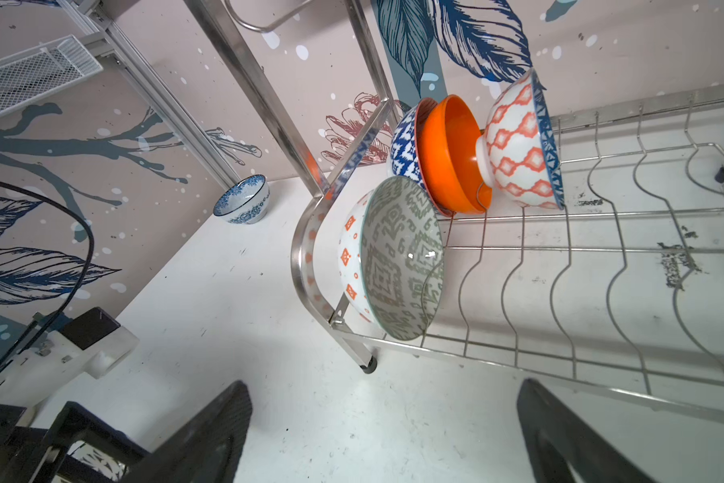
Exercise: find the lateral displacement from the fingertips to the orange bowl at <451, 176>.
A. left by 6.0 cm
B. right by 6.0 cm
B. right by 6.0 cm
Exercise: find the lateral displacement from the fingertips to the rack at <623, 309>.
A. left by 19.9 cm
B. right by 19.9 cm
B. right by 19.9 cm
Distance from the jaw tips to the orange bowl along the approach axis?
A. 4.0 cm
B. 8.2 cm
C. 16.8 cm
C. 16.8 cm
Given the gripper's current pointing direction, how far ahead of the fingertips is the rack at <623, 309>?
A. 7.5 cm
B. 11.1 cm
C. 24.1 cm
D. 16.3 cm
B. 11.1 cm
